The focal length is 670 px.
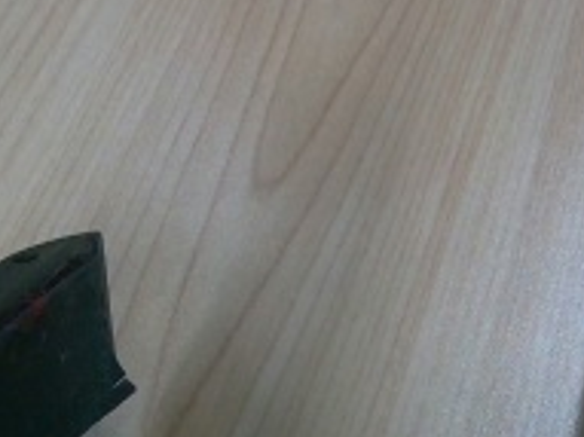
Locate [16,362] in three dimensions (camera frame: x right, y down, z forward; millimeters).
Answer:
(-29, 15, 72)

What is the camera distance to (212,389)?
110 millimetres

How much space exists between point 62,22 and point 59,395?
0.093m

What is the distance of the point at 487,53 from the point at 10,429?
108 millimetres

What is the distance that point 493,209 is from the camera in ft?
0.388

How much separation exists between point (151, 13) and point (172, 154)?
35mm

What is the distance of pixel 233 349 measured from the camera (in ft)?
0.369

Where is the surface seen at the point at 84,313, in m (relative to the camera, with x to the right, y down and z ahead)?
(-0.026, 0.012, 0.086)

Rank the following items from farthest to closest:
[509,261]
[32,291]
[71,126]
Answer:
[71,126] > [509,261] > [32,291]

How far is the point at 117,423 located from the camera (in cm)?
10.9

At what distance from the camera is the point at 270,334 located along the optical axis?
0.370ft

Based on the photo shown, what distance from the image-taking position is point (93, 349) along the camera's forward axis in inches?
3.47

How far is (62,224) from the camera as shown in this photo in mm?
126

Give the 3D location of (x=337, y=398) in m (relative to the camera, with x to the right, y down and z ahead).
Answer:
(0.008, 0.029, 0.107)

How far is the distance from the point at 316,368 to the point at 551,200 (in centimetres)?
5.2

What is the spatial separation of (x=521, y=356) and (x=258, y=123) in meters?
0.065

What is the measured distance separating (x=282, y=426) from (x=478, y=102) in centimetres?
7.1

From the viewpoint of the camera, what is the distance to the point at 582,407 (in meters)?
0.102

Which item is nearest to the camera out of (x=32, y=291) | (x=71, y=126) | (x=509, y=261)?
(x=32, y=291)

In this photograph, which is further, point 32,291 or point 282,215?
point 282,215

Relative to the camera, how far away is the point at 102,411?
0.092 m

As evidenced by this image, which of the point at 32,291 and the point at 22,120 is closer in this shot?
the point at 32,291

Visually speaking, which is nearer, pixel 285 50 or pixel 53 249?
pixel 53 249
